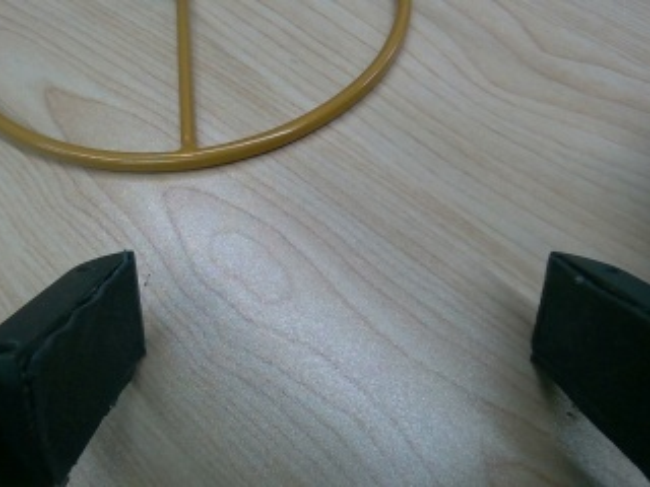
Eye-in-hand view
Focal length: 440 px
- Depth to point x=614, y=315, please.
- Roughly 6.9 cm
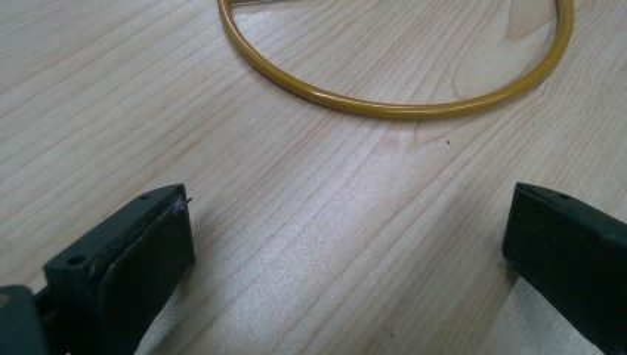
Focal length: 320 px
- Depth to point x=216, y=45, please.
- Roughly 13.7 cm
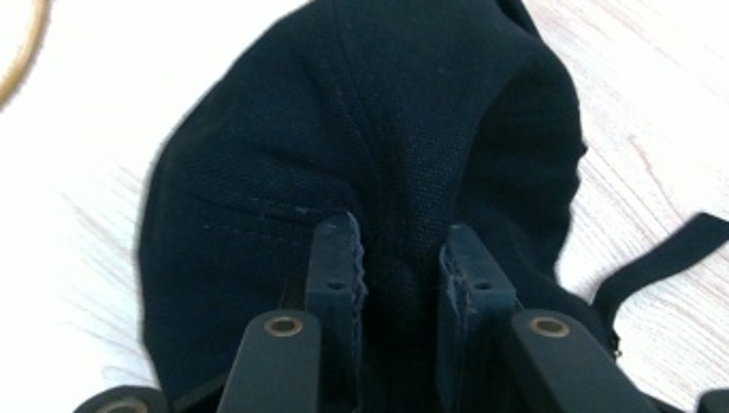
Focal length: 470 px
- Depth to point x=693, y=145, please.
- Roughly 20.7 cm
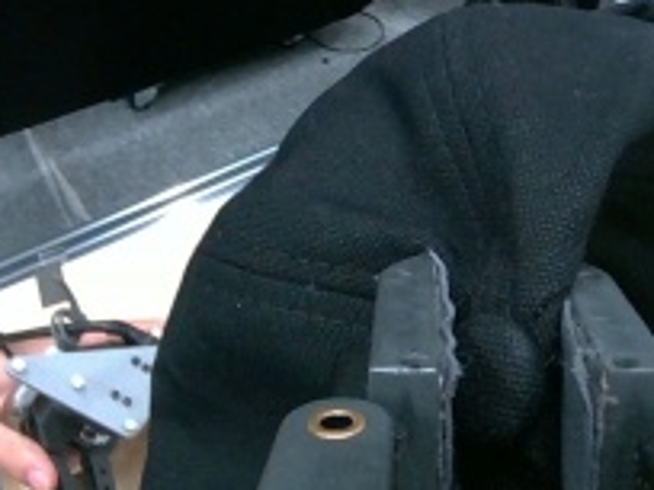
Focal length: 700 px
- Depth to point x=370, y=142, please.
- Roughly 13.4 cm
